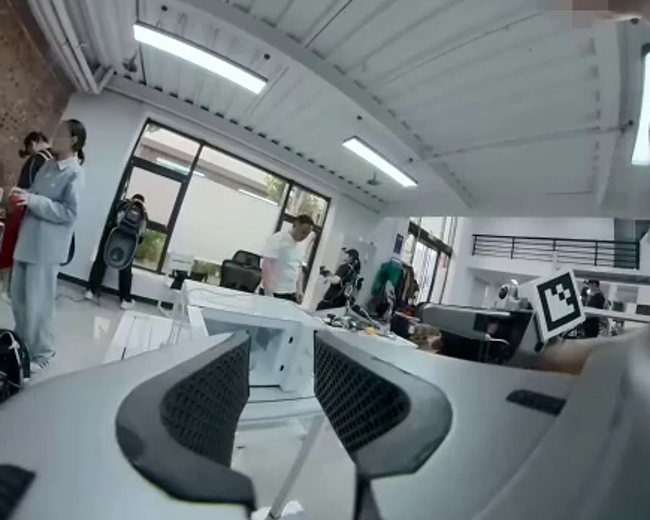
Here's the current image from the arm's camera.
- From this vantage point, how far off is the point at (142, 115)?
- 211 cm or so.
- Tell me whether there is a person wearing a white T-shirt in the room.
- Yes, a person in a white T-shirt is standing near the middle of the room.
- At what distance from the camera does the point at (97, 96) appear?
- 160 cm from the camera.
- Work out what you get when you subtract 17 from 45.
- 28
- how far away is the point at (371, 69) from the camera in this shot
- Looks like 151 cm.
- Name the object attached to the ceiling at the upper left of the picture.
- It is a long, bright ceiling light.
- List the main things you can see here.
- People, windows, ceiling lights, tables, office chair, black-and-white square marker, railing, gripper jaws
